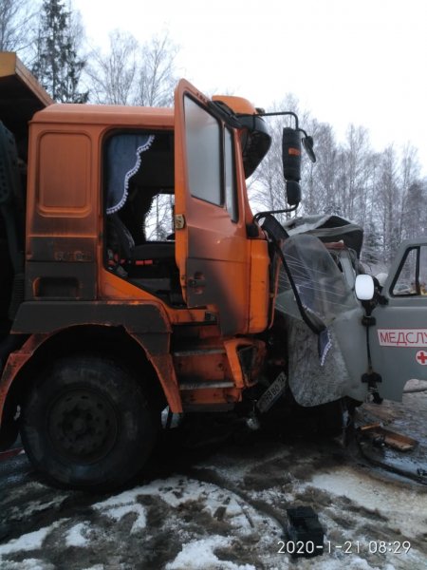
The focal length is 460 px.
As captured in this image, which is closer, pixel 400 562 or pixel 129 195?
pixel 400 562

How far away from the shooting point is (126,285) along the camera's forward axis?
3451mm

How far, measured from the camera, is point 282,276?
164 inches

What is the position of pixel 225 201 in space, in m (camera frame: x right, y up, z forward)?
(0.09, 0.65, 3.55)

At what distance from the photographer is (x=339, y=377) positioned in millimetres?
3895

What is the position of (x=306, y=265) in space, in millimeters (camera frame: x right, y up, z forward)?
(848, 178, 4184)

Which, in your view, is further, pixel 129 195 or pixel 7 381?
pixel 129 195

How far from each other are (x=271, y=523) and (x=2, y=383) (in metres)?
2.17

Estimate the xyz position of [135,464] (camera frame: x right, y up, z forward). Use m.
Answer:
(-0.60, -1.37, 3.49)

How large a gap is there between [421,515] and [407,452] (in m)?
1.18

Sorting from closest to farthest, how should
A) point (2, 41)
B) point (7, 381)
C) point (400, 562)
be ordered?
point (400, 562) < point (7, 381) < point (2, 41)

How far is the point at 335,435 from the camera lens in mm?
4574

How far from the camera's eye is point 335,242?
681 cm

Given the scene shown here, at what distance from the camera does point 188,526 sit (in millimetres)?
3064

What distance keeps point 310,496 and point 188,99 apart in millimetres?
3046

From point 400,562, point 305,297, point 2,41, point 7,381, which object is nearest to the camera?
point 400,562

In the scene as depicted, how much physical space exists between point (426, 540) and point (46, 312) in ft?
9.73

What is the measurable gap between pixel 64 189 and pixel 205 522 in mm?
2579

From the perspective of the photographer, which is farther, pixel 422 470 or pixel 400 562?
pixel 422 470

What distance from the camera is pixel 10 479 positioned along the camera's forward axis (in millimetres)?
3877

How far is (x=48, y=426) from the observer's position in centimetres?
351

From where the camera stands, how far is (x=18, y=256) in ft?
11.7

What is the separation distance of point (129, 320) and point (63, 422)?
974 millimetres
